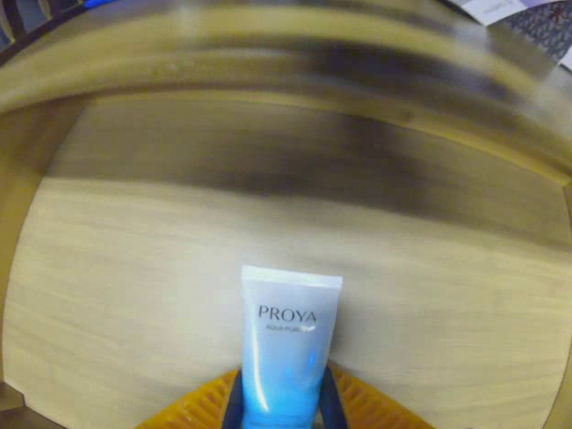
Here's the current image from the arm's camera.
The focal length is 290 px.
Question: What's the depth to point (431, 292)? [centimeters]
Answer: 16.8 cm

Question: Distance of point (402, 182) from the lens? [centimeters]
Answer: 19.9 cm

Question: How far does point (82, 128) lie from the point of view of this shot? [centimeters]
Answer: 20.8 cm

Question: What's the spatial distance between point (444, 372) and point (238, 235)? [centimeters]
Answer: 17.2 cm

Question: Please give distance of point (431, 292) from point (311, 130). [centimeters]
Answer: 15.6 cm

